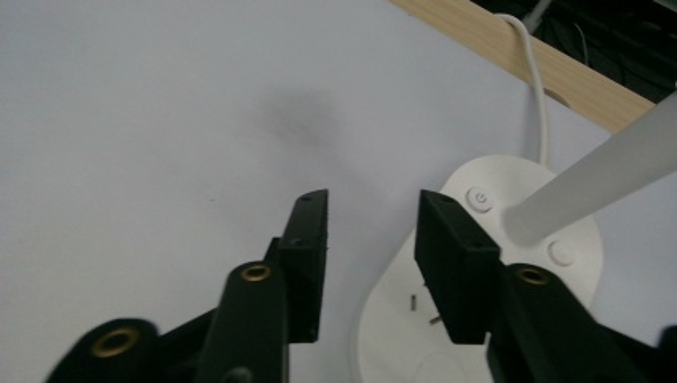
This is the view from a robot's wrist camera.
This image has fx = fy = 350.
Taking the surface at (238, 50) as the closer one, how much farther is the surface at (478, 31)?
Approximately 5.7 centimeters.
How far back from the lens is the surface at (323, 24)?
Approximately 30.4 centimeters.
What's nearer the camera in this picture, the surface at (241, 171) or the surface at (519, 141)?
The surface at (241, 171).
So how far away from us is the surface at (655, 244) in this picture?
Approximately 23.9 centimeters.
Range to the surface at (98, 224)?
Approximately 20.6 centimeters.
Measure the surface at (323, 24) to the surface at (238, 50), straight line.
Approximately 7.9 centimeters.
